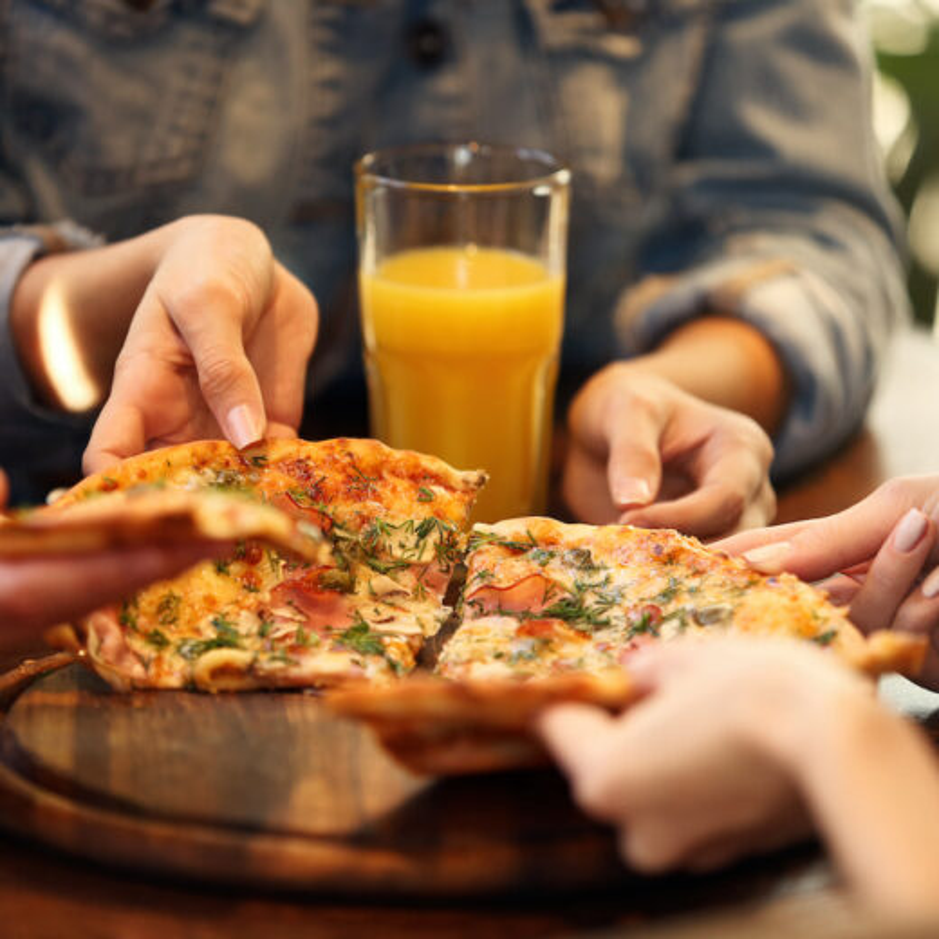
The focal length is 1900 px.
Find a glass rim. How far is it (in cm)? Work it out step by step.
Position in the image: (474, 147)
Edges: (354, 167), (569, 170)
Apparent size = sqrt((569 - 354)^2 + (170 - 167)^2) = 215 px
Real size ≈ 8.2 cm
Depth = focal length * real size / apparent size = 1900 * 8.2 / 215 = 72.5 cm
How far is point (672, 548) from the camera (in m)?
0.58
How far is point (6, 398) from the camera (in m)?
0.72
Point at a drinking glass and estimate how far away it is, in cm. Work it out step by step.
Position in the image: (464, 309)
Edges: (446, 147), (486, 519)
Apparent size = sqrt((486 - 446)^2 + (519 - 147)^2) = 374 px
Real size ≈ 14.2 cm
Depth = focal length * real size / apparent size = 1900 * 14.2 / 374 = 72.1 cm
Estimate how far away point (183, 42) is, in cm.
79.0
